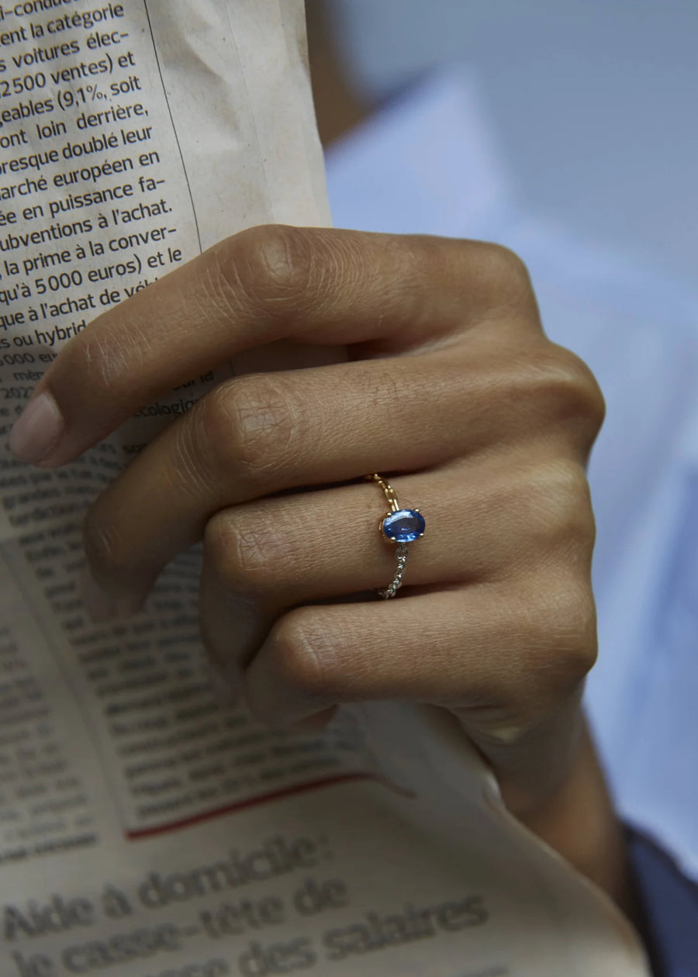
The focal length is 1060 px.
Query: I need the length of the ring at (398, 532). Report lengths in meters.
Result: 0.018 m.
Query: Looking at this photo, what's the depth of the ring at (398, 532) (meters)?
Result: 0.167 m.
